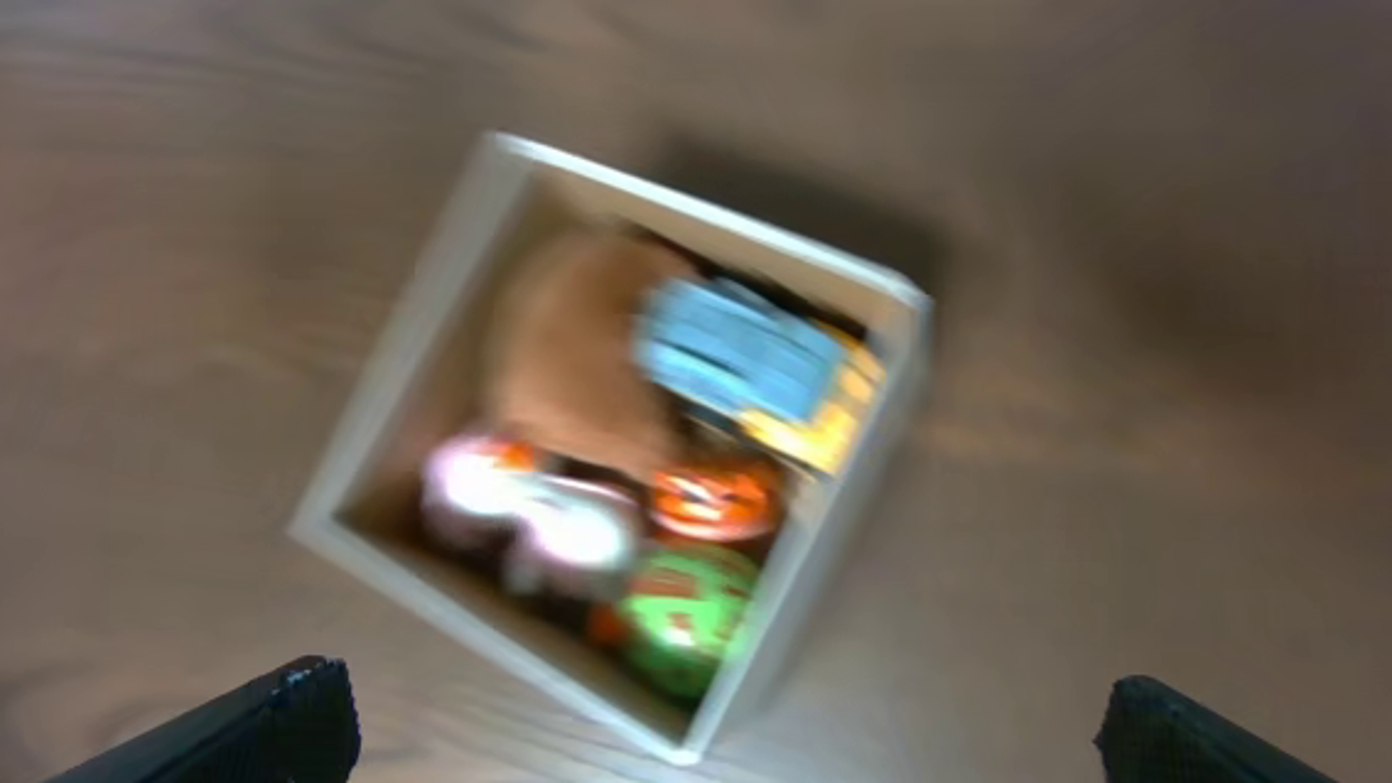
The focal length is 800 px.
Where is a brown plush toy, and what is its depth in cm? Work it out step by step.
Location: (578, 403)
Edge pixels: (581, 457), (601, 230)
Size in the image = √((601 - 581)² + (457 - 230)²) = 228 px
Physical size ≈ 10.0 cm
Distance = focal length × physical size / size in the image = 800 × 10.0 / 228 = 35.1 cm
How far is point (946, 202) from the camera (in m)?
0.40
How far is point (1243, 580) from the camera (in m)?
0.33
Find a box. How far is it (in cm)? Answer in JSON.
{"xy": [536, 187], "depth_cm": 34.8}
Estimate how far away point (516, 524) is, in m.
0.37
